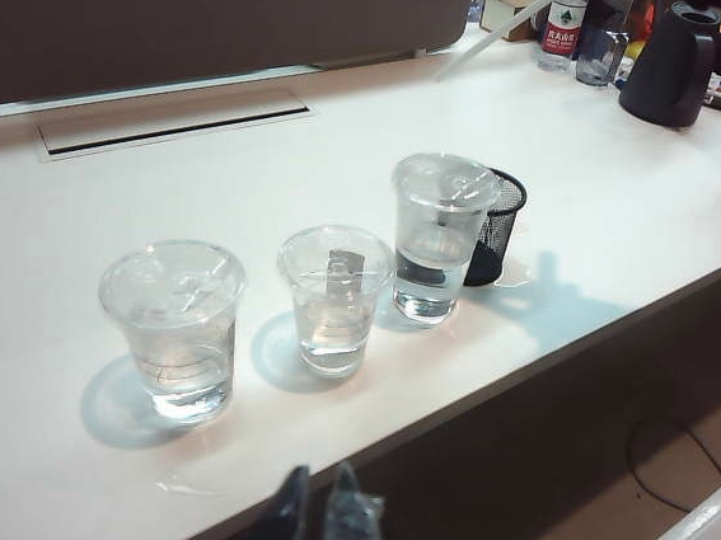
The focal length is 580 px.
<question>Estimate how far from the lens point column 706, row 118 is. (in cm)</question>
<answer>About 104.3 centimeters.</answer>
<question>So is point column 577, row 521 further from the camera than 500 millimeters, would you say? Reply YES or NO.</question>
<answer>YES</answer>
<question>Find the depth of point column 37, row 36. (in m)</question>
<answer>0.788 meters, roughly.</answer>
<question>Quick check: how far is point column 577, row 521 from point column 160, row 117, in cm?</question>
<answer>About 110.0 centimeters.</answer>
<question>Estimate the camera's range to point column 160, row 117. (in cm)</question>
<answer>87.0 centimeters.</answer>
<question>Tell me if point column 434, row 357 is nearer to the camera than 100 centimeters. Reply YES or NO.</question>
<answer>YES</answer>
